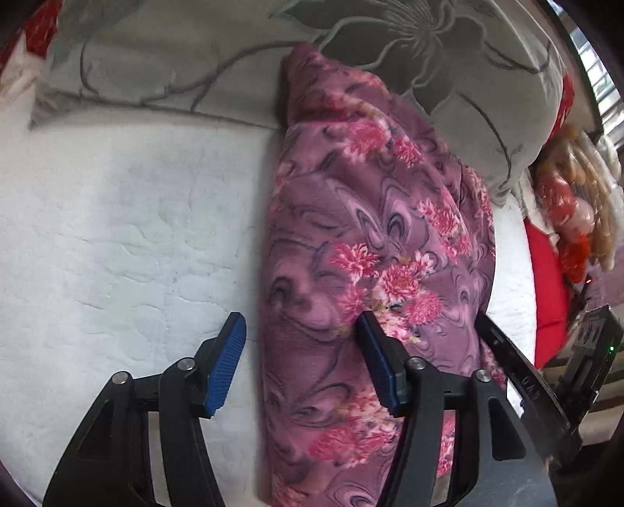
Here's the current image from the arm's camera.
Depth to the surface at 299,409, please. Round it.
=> 4in
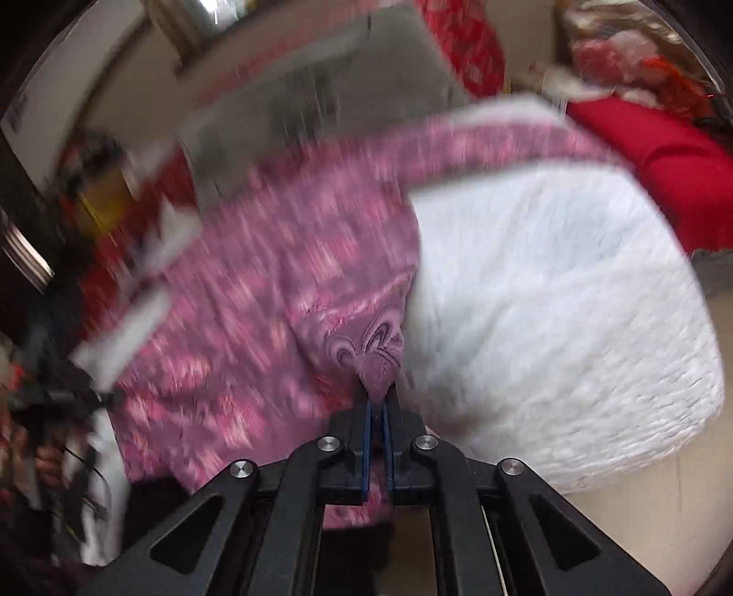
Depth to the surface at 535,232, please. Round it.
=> 8in
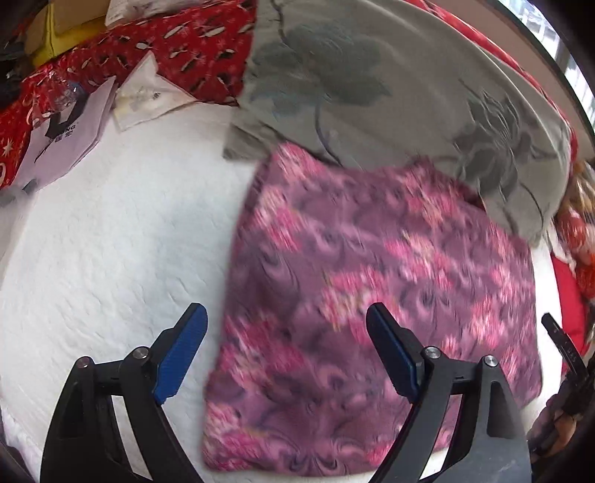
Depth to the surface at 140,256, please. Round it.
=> 7in
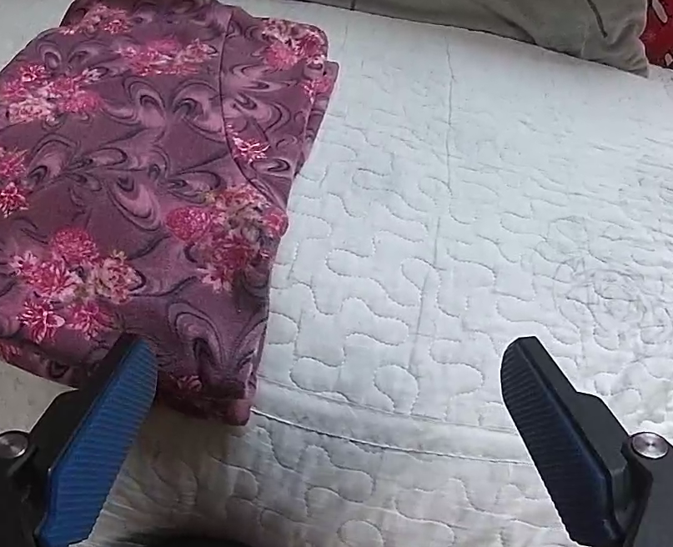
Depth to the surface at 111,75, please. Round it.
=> 11in
